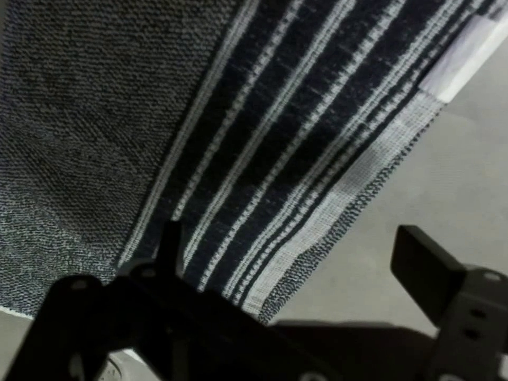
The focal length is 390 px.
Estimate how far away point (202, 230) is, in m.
0.268
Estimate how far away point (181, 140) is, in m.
0.237
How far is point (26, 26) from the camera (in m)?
0.222
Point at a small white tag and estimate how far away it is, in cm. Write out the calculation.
Location: (472, 48)
Opposite edges: (453, 41), (482, 64)
Size in pixels = sqrt((482 - 453)**2 + (64 - 41)**2) = 37 px
Physical size ~ 1.6 cm
Distance = focal length * physical size / size in pixels = 390 * 1.6 / 37 = 16.9 cm
